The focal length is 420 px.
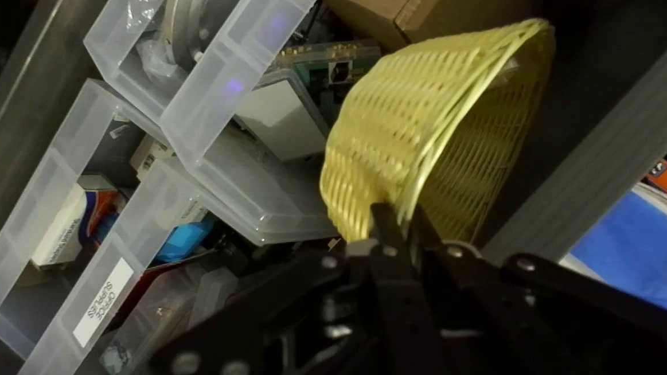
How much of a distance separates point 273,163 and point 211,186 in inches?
4.73

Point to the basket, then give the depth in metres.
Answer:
(383,118), 0.184 metres

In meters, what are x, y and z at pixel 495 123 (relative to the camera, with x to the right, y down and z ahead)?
(0.090, -0.036, 0.236)

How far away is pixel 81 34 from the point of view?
36.4 centimetres

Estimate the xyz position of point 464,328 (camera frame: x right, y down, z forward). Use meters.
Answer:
(0.031, 0.034, 0.102)

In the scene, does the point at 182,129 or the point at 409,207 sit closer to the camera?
the point at 409,207

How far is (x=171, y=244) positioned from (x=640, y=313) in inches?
14.03

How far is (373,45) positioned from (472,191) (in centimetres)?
15.4

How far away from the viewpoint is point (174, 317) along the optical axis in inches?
15.46

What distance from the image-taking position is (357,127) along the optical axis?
203 millimetres

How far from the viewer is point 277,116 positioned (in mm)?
354

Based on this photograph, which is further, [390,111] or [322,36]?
[322,36]

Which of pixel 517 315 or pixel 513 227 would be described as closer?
pixel 517 315

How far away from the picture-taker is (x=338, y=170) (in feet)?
0.688

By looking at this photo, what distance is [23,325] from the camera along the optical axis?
0.422m

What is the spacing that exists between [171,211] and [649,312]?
306 mm

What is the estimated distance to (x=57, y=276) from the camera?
48.3 cm

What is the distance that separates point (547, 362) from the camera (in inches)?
3.01
